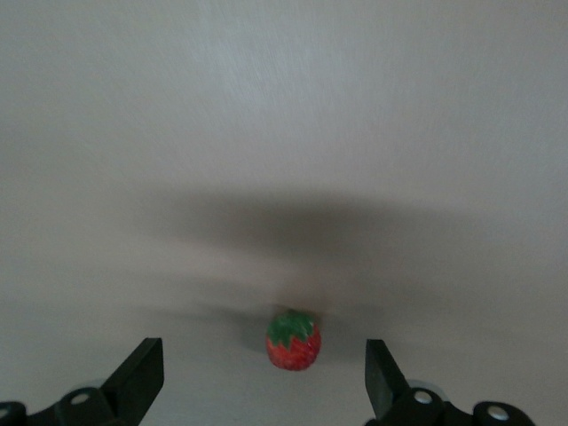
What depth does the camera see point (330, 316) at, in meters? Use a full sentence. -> The camera sees point (330, 316) at a depth of 0.21 meters.
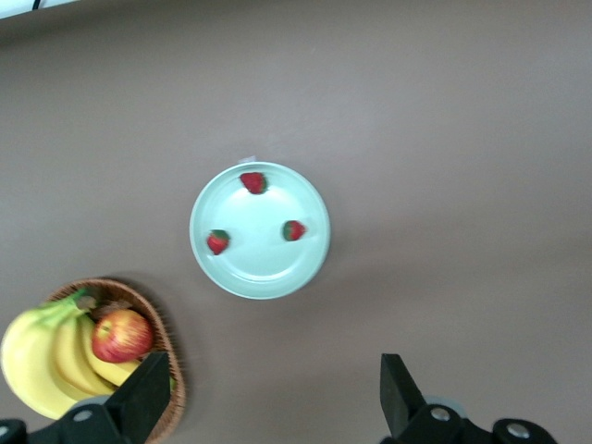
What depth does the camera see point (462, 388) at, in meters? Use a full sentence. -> The camera sees point (462, 388) at a depth of 0.56 meters.
